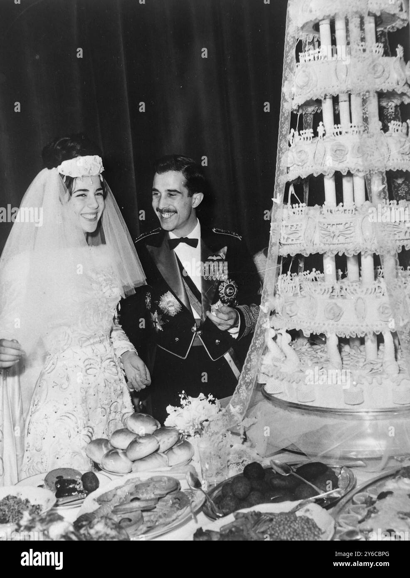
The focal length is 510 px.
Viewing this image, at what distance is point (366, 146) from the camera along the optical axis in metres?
2.08

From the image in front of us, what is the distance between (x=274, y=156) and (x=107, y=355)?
136cm

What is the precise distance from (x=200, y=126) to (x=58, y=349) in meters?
1.36

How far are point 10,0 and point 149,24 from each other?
71 centimetres

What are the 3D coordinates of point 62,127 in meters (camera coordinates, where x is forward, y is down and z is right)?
(2.60, -0.83, -0.73)

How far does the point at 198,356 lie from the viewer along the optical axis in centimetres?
270

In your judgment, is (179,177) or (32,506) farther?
(179,177)

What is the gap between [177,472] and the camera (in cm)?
223

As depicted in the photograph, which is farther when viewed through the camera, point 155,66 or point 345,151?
point 155,66

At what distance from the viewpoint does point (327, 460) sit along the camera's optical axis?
221 centimetres

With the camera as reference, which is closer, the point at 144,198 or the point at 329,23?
the point at 329,23

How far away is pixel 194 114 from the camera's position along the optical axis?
2.65 meters

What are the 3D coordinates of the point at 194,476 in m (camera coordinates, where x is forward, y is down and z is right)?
(2.08, 0.77, -0.04)

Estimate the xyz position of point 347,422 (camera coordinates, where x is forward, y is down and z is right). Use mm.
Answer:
(2139, 565, 603)

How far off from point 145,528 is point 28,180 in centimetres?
177

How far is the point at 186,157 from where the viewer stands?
8.74 ft

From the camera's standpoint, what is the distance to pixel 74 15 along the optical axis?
2.59 metres

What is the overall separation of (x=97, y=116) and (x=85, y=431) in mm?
1594

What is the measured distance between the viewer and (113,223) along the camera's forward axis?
264 centimetres

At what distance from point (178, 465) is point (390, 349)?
106 cm

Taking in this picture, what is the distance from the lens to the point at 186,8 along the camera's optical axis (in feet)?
8.54
